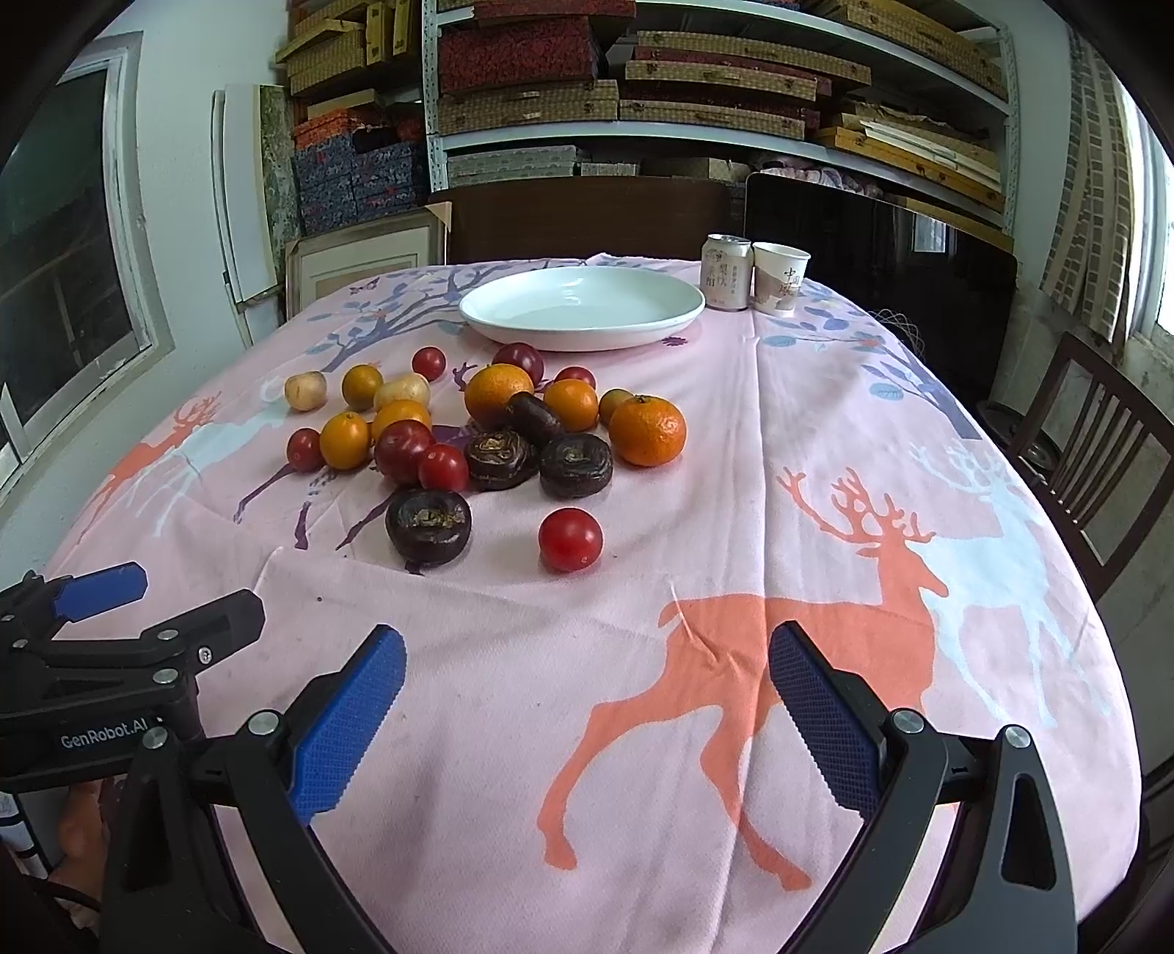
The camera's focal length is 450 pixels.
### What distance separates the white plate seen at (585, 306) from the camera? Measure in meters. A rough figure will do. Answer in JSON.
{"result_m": 0.48}

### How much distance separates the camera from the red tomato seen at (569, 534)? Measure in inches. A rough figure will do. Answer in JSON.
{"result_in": 8}

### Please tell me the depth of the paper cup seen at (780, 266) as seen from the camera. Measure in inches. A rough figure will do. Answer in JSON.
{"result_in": 17}

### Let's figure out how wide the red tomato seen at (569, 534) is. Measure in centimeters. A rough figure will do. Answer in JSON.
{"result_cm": 3}

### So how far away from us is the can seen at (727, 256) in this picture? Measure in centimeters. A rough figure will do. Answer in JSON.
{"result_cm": 46}

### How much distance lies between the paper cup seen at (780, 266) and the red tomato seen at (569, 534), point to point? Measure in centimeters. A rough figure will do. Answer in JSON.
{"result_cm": 44}

